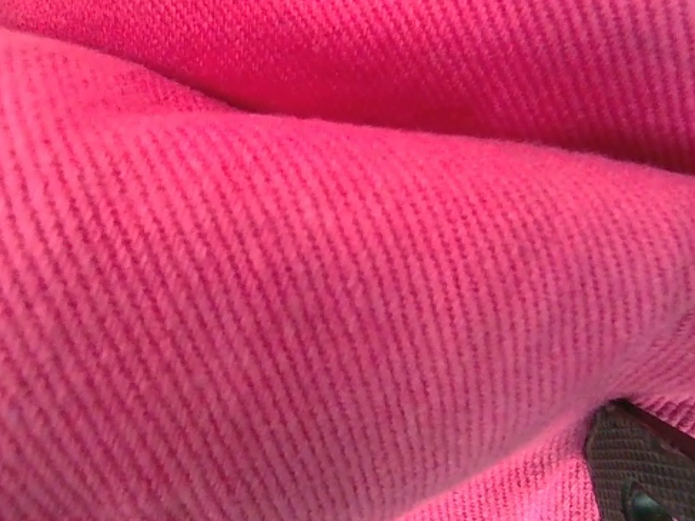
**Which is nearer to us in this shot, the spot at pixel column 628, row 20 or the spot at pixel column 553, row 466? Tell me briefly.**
That's the spot at pixel column 628, row 20.

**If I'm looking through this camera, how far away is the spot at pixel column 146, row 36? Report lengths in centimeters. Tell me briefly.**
9.0 centimeters or so.

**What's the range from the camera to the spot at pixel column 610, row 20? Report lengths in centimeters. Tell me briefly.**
8.1 centimeters.

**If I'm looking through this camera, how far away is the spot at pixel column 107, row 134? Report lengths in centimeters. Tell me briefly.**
Roughly 7.0 centimeters from the viewpoint.

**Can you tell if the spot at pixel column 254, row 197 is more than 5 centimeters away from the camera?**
yes

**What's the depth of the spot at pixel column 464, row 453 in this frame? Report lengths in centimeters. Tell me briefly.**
Maybe 8.4 centimeters.

